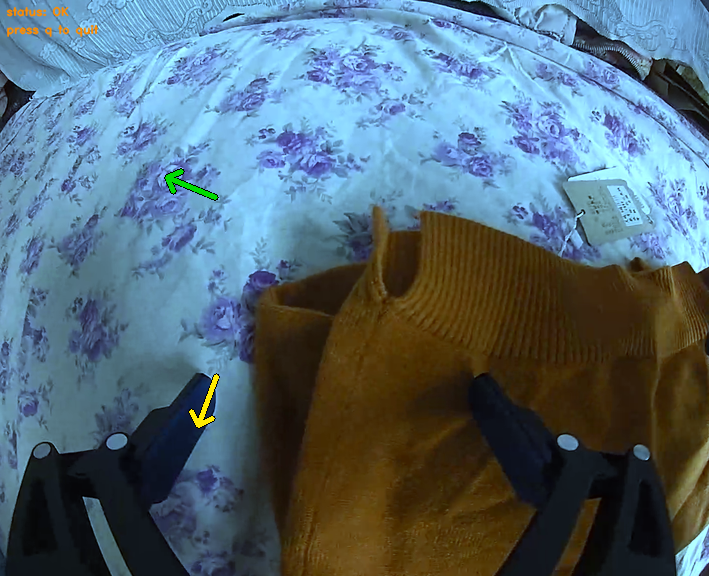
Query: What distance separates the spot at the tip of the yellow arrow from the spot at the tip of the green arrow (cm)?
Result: 15.4 cm
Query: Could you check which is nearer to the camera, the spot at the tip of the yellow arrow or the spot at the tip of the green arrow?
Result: the spot at the tip of the yellow arrow
